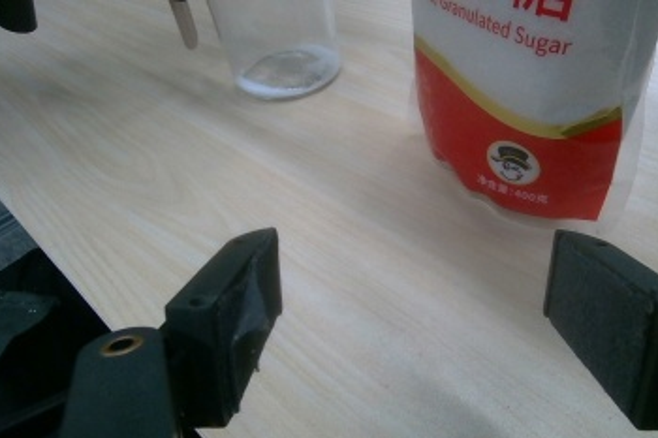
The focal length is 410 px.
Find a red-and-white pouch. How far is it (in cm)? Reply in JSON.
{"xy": [527, 104], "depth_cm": 14.5}
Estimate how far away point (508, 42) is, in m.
0.135
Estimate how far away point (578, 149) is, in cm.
15.1
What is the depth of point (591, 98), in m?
0.135
